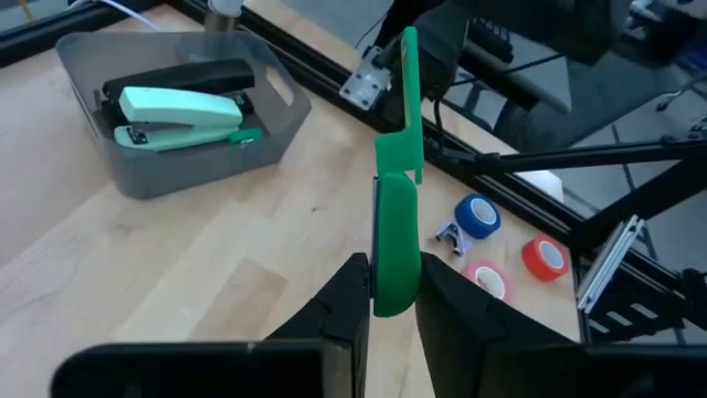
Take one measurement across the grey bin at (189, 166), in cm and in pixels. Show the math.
True size ~ 15.5 cm
Edges: (171, 32), (211, 180)
Size in the image = sqrt((211 - 171)**2 + (180 - 32)**2) = 153 px
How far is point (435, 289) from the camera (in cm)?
8.2
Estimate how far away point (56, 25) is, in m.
0.385
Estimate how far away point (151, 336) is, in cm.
27.2
